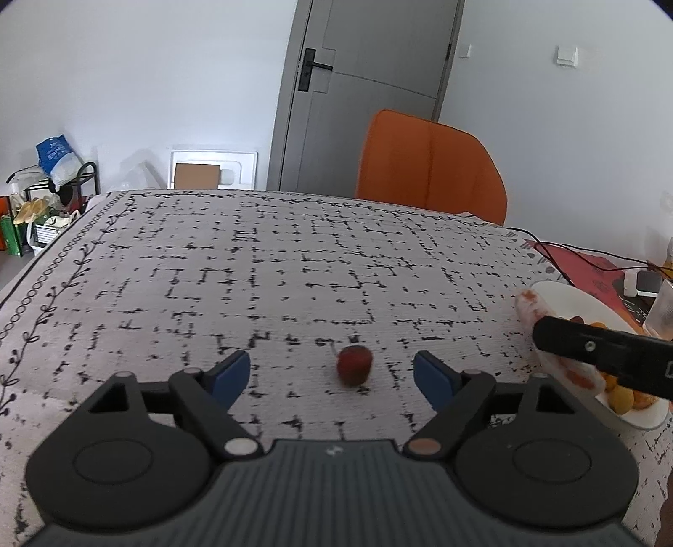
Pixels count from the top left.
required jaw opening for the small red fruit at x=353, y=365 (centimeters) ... 2.0
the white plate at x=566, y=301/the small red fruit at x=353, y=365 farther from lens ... white plate
